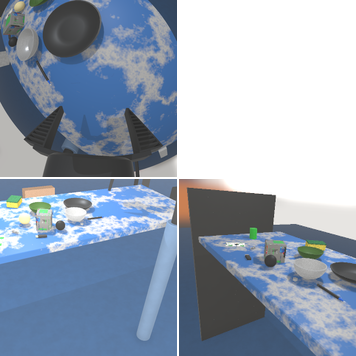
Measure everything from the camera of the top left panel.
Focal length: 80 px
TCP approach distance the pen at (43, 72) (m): 0.119
